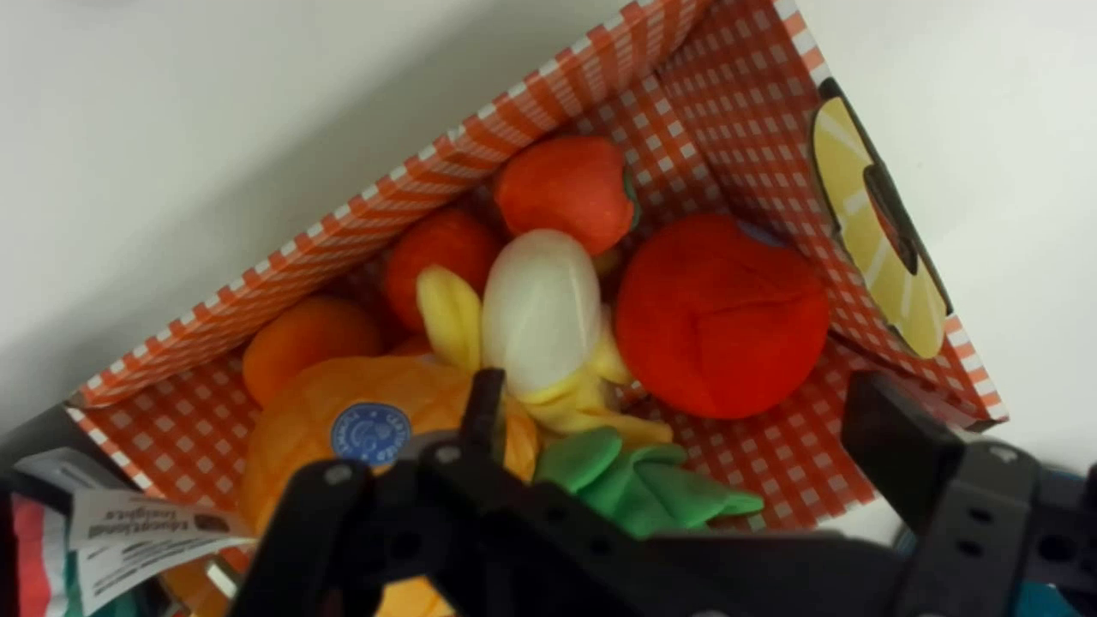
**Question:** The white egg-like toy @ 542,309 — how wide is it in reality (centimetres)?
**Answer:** 4.3 centimetres

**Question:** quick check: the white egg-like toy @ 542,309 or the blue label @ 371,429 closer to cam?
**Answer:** the blue label

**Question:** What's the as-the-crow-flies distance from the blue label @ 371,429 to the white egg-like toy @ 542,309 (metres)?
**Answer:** 0.071 metres

